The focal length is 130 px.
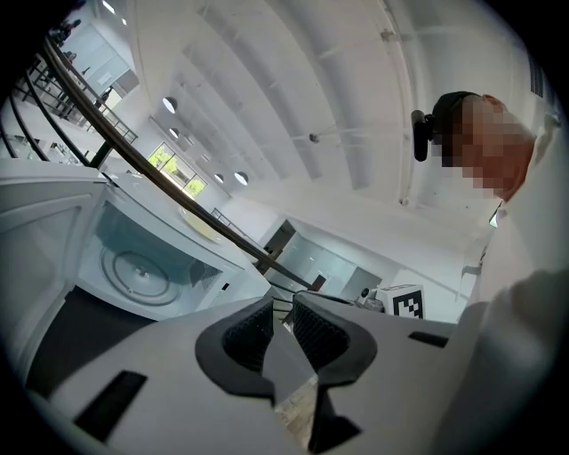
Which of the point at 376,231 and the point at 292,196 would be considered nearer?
the point at 376,231

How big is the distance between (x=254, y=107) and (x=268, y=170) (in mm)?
2382

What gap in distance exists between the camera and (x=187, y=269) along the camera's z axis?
16.90 inches

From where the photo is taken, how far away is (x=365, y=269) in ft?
12.882

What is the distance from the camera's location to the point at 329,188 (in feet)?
12.401

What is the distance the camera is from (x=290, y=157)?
3845 millimetres

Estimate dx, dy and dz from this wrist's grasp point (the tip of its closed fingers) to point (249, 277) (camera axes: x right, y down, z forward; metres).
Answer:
(-0.096, 0.069, 0.220)

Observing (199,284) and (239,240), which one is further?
(239,240)

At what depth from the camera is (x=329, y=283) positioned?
4.270 m

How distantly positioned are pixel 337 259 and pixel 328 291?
1195 mm

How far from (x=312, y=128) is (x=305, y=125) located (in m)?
0.197

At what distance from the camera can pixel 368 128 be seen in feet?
5.988

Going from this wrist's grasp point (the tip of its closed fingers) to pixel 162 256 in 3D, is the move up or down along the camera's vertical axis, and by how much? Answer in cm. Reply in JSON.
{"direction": "down", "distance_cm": 4.5}

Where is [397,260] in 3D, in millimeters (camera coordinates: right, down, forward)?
(2112, 568, 2030)

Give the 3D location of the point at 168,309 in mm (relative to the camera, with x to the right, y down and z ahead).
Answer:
(-299, 207, 255)

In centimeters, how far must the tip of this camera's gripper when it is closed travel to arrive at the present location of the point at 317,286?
275.5

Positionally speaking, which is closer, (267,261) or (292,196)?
(267,261)

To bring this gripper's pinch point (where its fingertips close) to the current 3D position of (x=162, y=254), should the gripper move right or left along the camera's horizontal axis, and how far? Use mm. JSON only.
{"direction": "left", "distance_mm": 460}

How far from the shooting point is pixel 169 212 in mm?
240

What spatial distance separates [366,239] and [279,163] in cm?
359.9

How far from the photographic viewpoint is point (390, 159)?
6.458 ft

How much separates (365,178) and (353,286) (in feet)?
10.576

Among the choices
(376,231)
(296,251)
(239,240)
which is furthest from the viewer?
(296,251)

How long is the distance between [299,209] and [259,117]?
2936 mm

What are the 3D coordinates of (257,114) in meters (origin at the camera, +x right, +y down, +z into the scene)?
(-0.732, -3.225, 3.021)

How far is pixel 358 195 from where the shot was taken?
3163 mm

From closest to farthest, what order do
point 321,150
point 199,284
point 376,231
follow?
point 199,284, point 376,231, point 321,150
